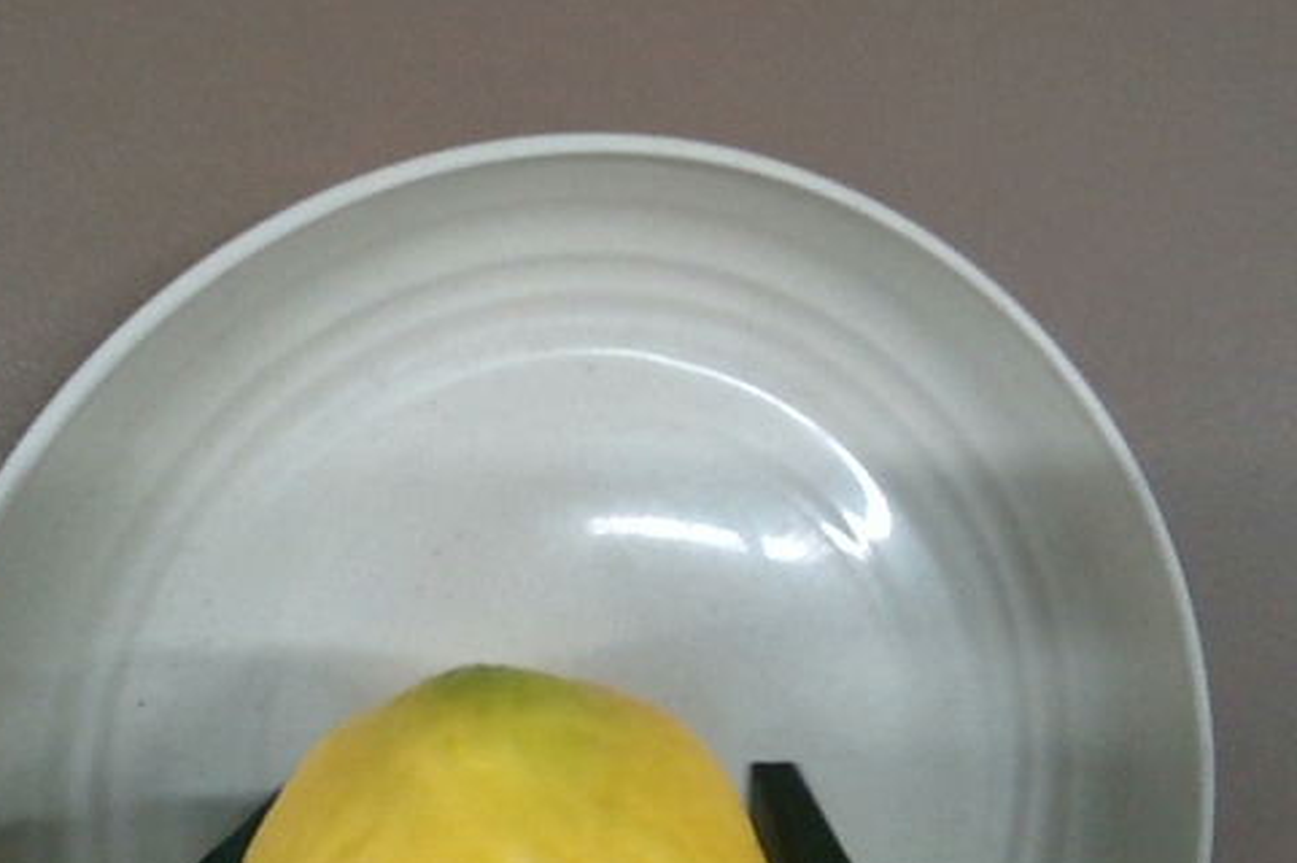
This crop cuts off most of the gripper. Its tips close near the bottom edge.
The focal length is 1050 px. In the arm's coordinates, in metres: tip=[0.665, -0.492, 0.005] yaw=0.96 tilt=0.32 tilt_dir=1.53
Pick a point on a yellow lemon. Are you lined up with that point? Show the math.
Yellow lemon: at (500, 845)
Spot straight below the gripper: (552, 832)
Gap right in the picture ≈ -0.017 m
Gap up in the picture ≈ 0.016 m
Picture right, in the arm's axes = (cos(yaw), sin(yaw)) = (cos(0.96), sin(0.96)) = (0.574, 0.819)
Picture up, in the arm's axes = (-sin(yaw), cos(yaw)) = (-0.819, 0.574)
Move = gap right * picture right + gap up * picture up = -0.017 * (0.574, 0.819) + 0.016 * (-0.819, 0.574) = (-0.023, -0.005) m
New position = tip + move = (0.665, -0.492) + (-0.023, -0.005) = (0.642, -0.497) m
Distance to move = sqrt((-0.023)^2 + (-0.005)^2) = 0.024 m
Lined up (within 0.02 m)? 0.024 >= 0.02, so no
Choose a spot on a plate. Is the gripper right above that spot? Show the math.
Plate: at (556, 376)
Spot straight below the gripper: (552, 832)
Gap right in the picture ≈ 0.002 m
Gap up in the picture ≈ 0.072 m
Picture right, in the arm's axes = (cos(yaw), sin(yaw)) = (cos(0.96), sin(0.96)) = (0.574, 0.819)
Picture up, in the arm's axes = (-sin(yaw), cos(yaw)) = (-0.819, 0.574)
Move = gap right * picture right + gap up * picture up = 0.002 * (0.574, 0.819) + 0.072 * (-0.819, 0.574) = (-0.058, 0.043) m
New position = tip + move = (0.665, -0.492) + (-0.058, 0.043) = (0.607, -0.449) m
Distance to move = sqrt((-0.058)^2 + 0.043^2) = 0.072 m
Lined up (within 0.02 m)? 0.072 >= 0.02, so no
